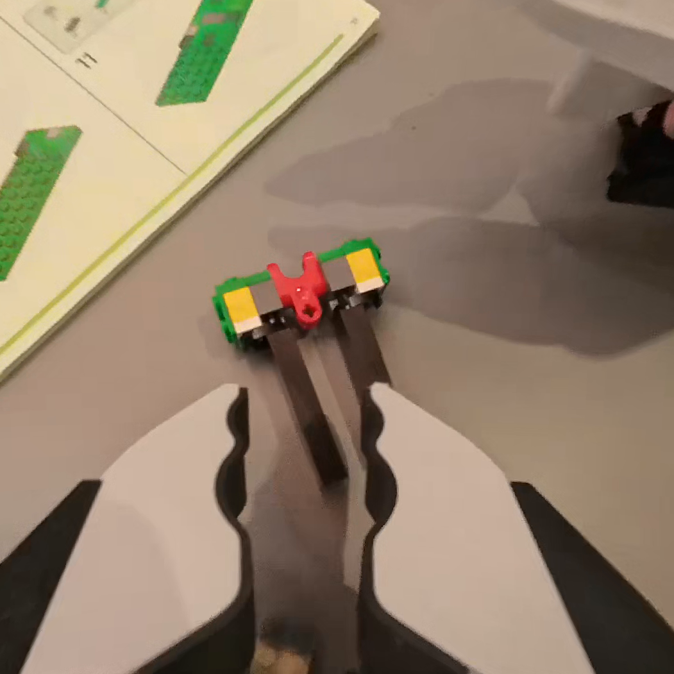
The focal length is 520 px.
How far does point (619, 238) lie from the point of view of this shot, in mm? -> 203 millimetres
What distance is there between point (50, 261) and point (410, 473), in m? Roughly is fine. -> 0.14 metres
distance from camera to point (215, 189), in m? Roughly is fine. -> 0.19 metres
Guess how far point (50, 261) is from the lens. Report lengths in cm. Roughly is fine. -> 17 centimetres
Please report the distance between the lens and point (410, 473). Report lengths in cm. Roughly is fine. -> 9 centimetres
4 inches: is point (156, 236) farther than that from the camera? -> Yes
